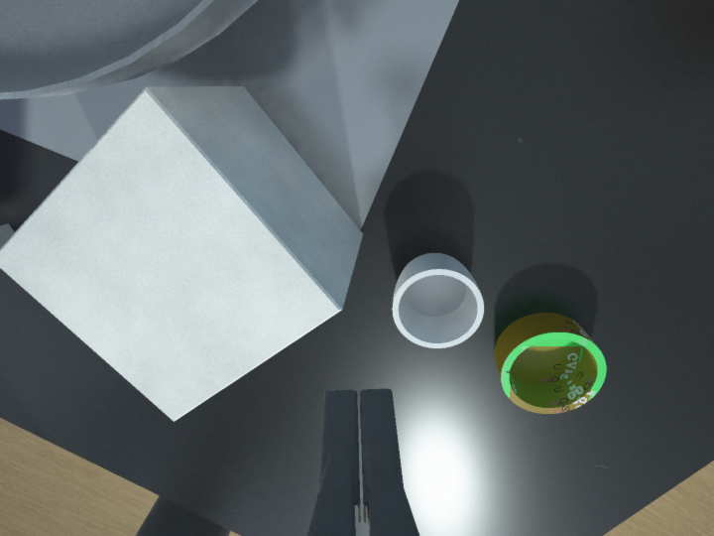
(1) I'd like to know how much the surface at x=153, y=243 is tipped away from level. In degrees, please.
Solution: around 0°
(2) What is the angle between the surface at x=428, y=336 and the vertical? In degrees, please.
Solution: around 2°
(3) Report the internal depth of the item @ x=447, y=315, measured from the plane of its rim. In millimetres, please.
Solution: around 24 mm
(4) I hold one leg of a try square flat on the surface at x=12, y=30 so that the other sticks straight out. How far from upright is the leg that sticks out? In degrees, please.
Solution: around 47°
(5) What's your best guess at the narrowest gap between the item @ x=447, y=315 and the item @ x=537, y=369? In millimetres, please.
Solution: around 27 mm
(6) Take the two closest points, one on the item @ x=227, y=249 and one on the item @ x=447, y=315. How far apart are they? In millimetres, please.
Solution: around 27 mm
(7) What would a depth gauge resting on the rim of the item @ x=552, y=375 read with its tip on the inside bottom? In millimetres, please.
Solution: around 19 mm
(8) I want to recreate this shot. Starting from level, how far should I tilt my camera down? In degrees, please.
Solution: around 66°
